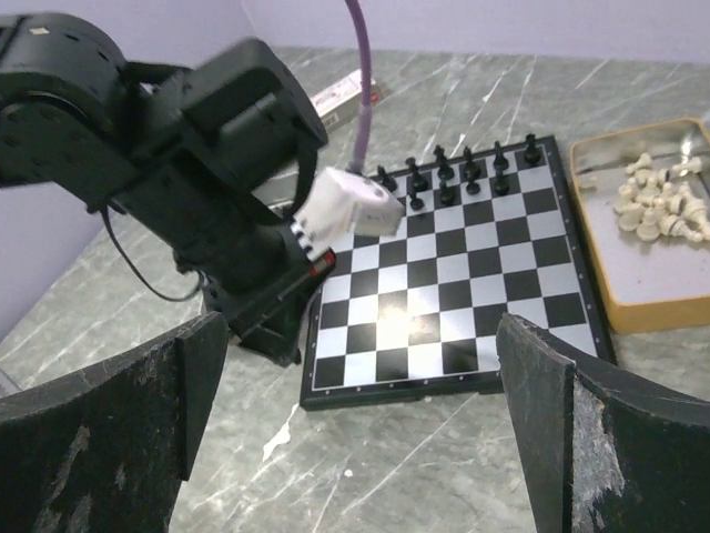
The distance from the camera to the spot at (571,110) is 55.8 centimetres.
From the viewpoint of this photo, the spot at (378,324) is 47.6 centimetres away.
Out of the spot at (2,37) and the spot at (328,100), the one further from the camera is the spot at (328,100).
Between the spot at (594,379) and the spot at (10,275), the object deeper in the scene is the spot at (10,275).
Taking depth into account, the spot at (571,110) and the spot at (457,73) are 18.6 centimetres apart.
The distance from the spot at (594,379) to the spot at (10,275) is 85.3 centimetres.
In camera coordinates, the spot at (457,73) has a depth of 67.7 centimetres.
